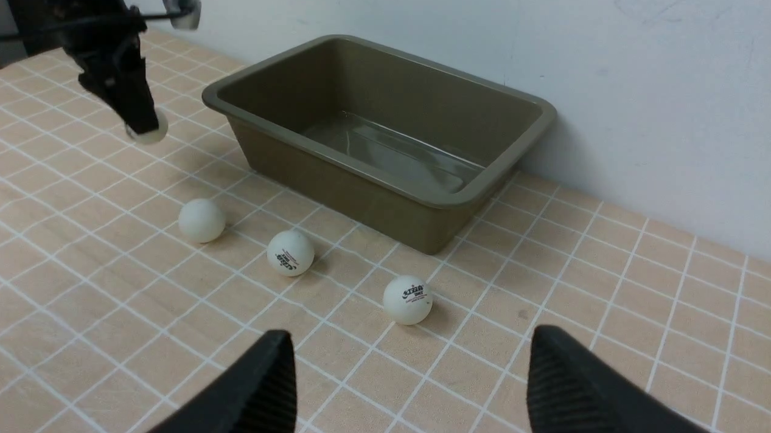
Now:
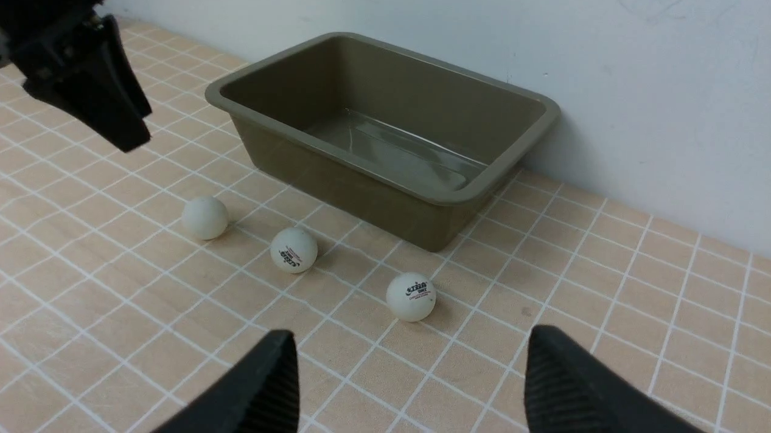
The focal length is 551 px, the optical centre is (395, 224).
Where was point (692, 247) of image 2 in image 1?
[688, 250]
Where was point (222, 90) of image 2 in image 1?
[219, 93]
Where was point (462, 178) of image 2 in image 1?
[459, 180]
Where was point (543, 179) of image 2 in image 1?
[540, 181]
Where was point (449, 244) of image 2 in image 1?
[446, 247]
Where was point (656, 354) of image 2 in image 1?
[652, 357]
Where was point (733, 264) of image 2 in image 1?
[729, 267]
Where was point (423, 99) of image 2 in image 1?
[420, 101]
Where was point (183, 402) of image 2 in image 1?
[178, 405]
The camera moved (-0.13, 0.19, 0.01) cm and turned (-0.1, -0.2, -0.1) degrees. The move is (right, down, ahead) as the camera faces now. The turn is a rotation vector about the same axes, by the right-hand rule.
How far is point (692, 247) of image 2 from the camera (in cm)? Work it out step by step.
Same point in image 1: (688, 250)
Lens distortion: small
With the camera's turn undone = (688, 250) rotated by (0.1, 0.2, 0.1) degrees = (690, 250)
Disparity in y = 250 - 247 = 3 px, too small to triangulate
Depth ≈ 53.8 cm
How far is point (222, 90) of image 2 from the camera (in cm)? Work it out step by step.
Same point in image 1: (219, 93)
Lens distortion: small
With the camera's turn undone = (219, 93) rotated by (0.1, 0.2, 0.1) degrees = (221, 92)
Disparity in y = 92 - 90 = 2 px, too small to triangulate
Depth ≈ 55.7 cm
